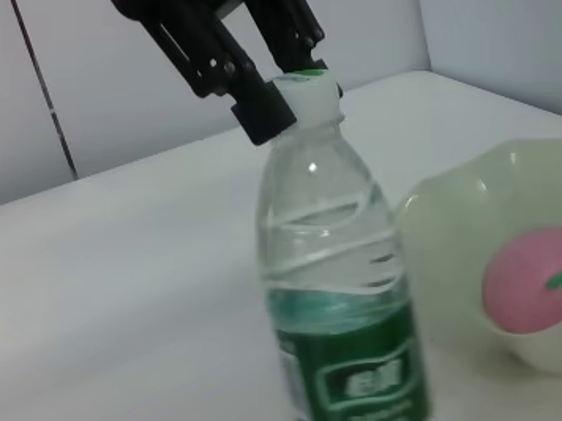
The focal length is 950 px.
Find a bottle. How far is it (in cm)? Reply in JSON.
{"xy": [332, 256], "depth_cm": 35.7}
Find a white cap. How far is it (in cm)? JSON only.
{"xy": [310, 90], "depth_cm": 35.2}
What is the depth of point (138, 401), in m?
0.52
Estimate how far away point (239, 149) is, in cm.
86.9
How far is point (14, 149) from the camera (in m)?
0.87
